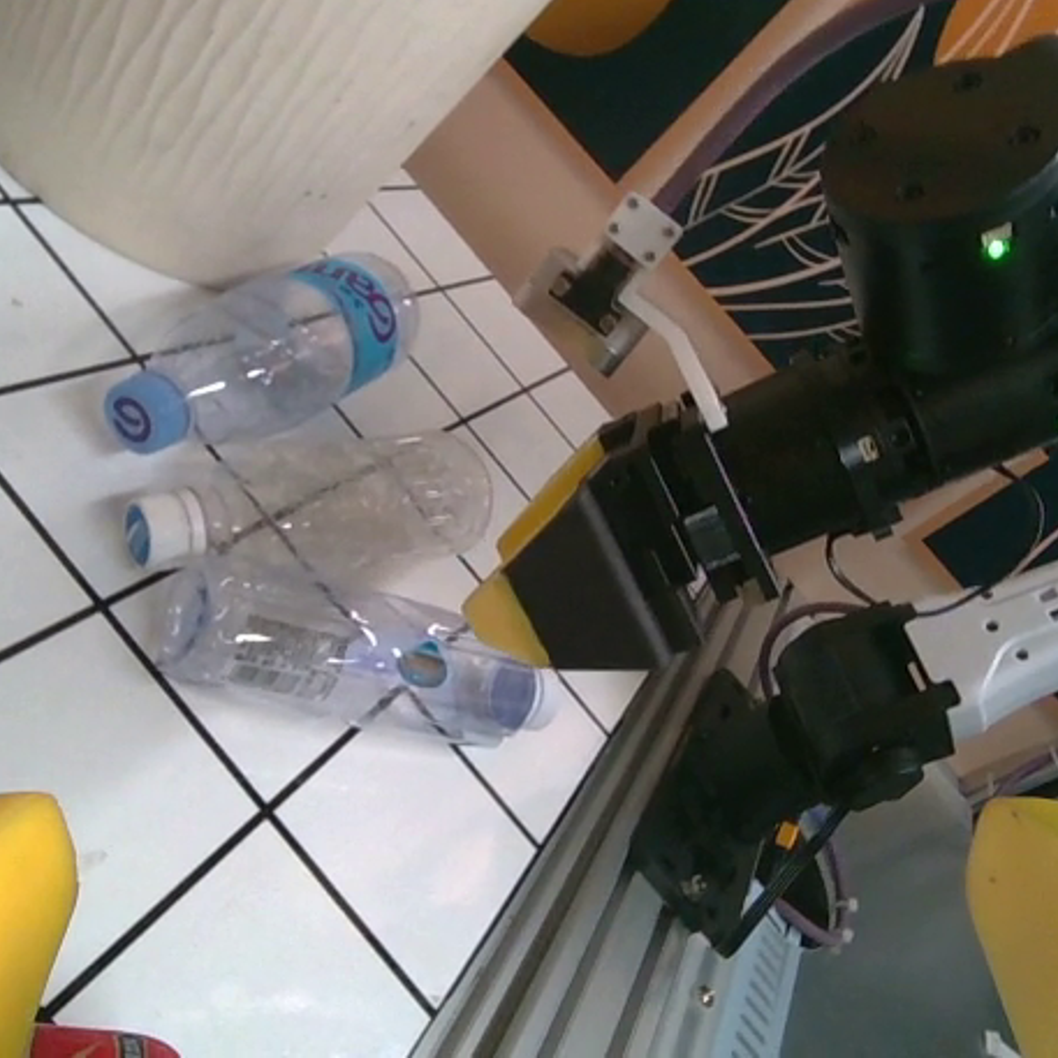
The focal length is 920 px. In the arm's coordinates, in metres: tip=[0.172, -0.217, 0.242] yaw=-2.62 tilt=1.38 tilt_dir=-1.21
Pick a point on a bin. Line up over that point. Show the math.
Bin: at (234, 86)
Spot straight below the gripper: below the picture
Offset right in the picture ≈ -0.075 m
Offset up in the picture ≈ 0.380 m
Picture right, in the arm's axes = (cos(yaw), sin(yaw)) = (cos(-2.62), sin(-2.62)) = (-0.867, -0.498)
Picture up, in the arm's axes = (-sin(yaw), cos(yaw)) = (0.498, -0.867)
Move = offset right × picture right + offset up × picture up = -0.075 × (-0.867, -0.498) + 0.380 × (0.498, -0.867) = (0.254, -0.292) m
Goal = tip + move = (0.172, -0.217) + (0.254, -0.292) = (0.426, -0.509) m
Distance to move = √(0.254² + (-0.292)²) = 0.387 m
Already lined up (within 0.02 m)? 0.387 ≥ 0.02, so no
